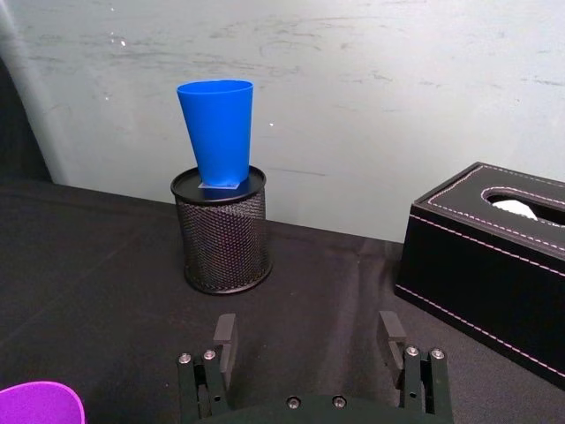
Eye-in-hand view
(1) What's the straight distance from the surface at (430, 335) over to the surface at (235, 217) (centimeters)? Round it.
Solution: Roughly 18 centimeters.
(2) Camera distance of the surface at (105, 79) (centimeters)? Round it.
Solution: Roughly 76 centimeters.
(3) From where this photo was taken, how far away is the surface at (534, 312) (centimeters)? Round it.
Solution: Roughly 23 centimeters.
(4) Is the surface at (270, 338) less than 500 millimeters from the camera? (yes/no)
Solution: Yes.
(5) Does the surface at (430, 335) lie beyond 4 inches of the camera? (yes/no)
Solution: Yes.
